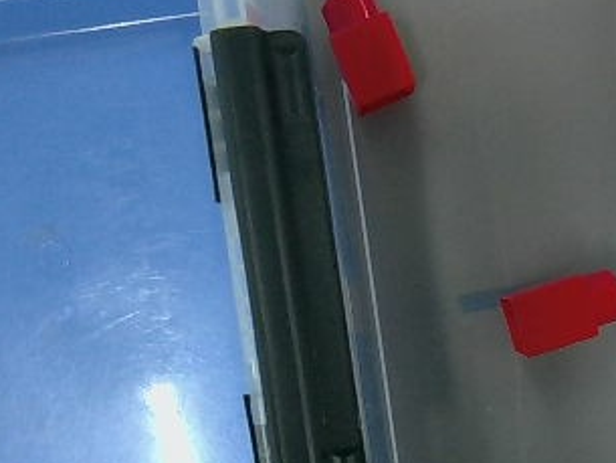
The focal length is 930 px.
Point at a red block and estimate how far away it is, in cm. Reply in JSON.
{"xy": [556, 314], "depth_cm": 46.1}
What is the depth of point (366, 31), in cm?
44.9
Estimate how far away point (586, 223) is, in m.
0.491
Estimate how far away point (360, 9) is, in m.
0.453
